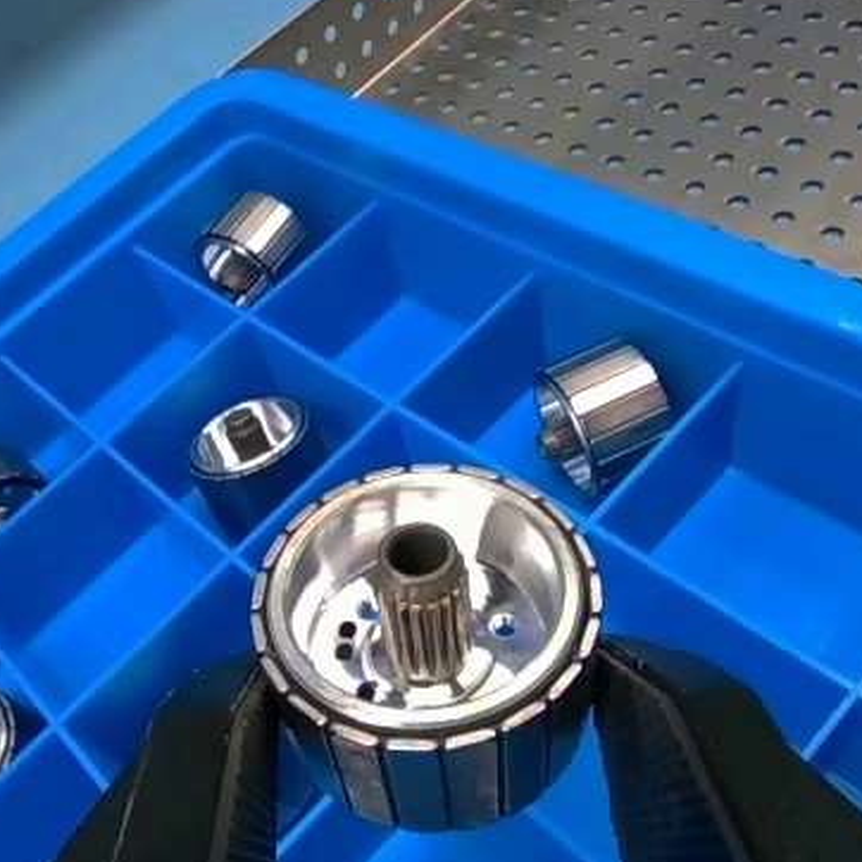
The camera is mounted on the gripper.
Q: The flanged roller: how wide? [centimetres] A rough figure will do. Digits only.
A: 4
